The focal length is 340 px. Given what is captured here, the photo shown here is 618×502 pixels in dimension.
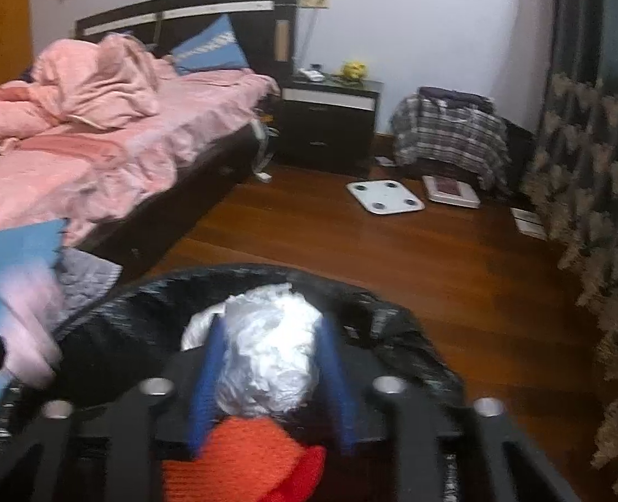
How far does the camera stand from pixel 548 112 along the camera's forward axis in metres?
1.310

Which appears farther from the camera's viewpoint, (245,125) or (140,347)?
(245,125)

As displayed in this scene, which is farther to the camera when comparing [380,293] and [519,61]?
[519,61]

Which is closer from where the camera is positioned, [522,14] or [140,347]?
[140,347]

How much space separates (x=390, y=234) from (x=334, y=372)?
133.2 cm

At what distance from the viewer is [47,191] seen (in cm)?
62.0

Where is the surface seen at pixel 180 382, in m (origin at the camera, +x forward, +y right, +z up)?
(0.078, -0.032, -0.034)

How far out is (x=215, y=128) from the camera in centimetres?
129.4

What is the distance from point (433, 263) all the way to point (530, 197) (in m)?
0.868

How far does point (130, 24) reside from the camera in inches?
71.75

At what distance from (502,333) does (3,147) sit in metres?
1.797

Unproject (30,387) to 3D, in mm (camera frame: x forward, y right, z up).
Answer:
(184, -216, -113)

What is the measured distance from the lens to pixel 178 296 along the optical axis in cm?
30.3

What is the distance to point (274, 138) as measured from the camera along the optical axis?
5.743ft

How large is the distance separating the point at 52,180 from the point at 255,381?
839mm

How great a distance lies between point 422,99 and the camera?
154.7 centimetres

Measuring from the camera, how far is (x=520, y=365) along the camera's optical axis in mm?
866
